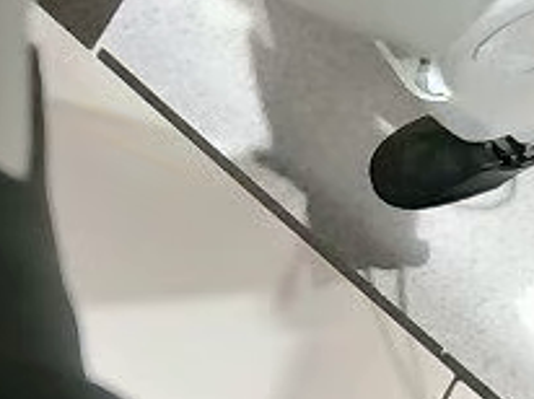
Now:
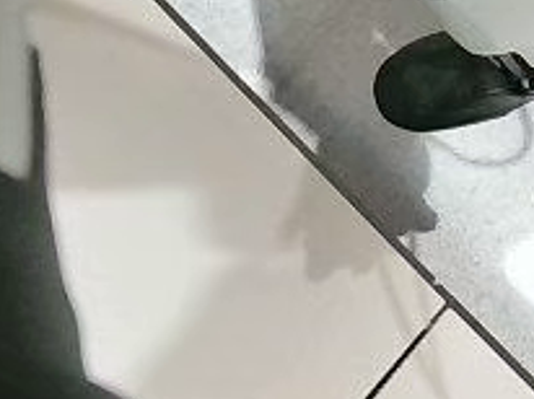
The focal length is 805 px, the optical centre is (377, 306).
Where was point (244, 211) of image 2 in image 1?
[255, 308]
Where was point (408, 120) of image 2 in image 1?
[404, 200]
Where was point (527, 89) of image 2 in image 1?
[516, 162]
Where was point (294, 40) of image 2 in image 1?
[290, 129]
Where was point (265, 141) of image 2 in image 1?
[268, 232]
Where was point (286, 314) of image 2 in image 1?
out of view
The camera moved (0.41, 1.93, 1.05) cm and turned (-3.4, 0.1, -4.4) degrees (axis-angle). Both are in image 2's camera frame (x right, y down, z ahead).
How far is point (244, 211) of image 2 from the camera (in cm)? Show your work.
In image 1: (255, 308)
Lens distortion: small
Corrected for the turn = (255, 308) rotated by (3.4, -0.1, 4.4) degrees = (255, 251)
Shift in y = 251 - 211 = 40 px
Pixels from centre = 251 - 306 = -55 px
Depth = (focal length · move down - pixels from centre · move ahead) / shift = (805 · 1.93 - (-55) · 1.05) / 40 = (1553.65 - (-57.75)) / 40 = 1611.4 / 40 = 40.3 cm
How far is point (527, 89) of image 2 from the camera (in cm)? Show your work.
In image 1: (516, 162)
Lens distortion: small
Corrected for the turn = (516, 162) rotated by (3.4, -0.1, 4.4) degrees = (529, 123)
Shift in y = 123 - 89 = 34 px
Pixels from centre = 123 - 306 = -183 px
Depth = (focal length · move down - pixels from centre · move ahead) / shift = (805 · 1.93 - (-183) · 1.05) / 34 = (1553.65 - (-192.15)) / 34 = 1745.8 / 34 = 51.3 cm
